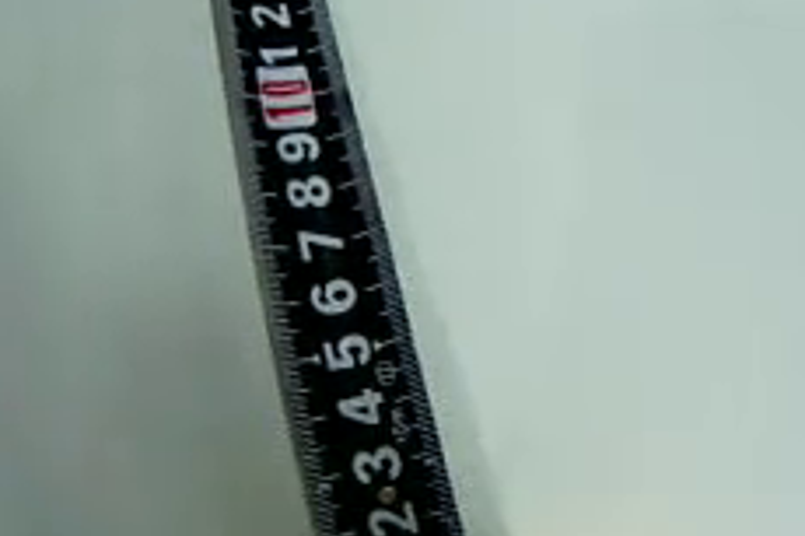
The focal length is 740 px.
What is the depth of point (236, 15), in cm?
14.5
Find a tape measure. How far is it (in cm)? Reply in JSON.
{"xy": [358, 408], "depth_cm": 12.3}
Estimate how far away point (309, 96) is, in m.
0.14
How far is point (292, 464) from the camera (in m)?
0.13
